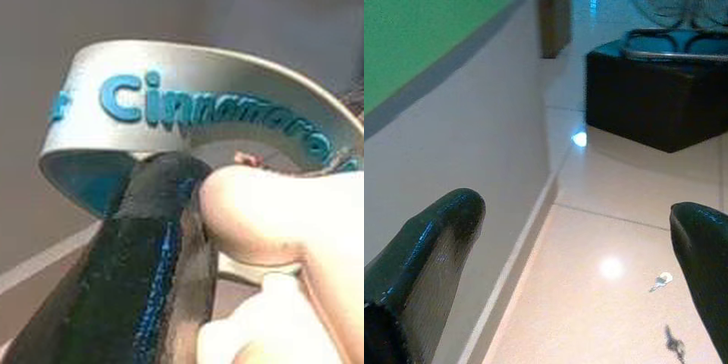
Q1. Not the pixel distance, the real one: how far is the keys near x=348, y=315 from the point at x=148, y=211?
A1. Roughly 0.9 in.

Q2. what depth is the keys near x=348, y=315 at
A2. Roughly 2.8 in.

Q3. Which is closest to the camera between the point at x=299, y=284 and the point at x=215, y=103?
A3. The point at x=299, y=284.

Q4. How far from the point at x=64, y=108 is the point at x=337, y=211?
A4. Roughly 2.1 in.

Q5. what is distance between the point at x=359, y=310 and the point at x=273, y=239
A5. Roughly 0.5 in.

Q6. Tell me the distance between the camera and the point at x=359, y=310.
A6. Roughly 2.8 in.

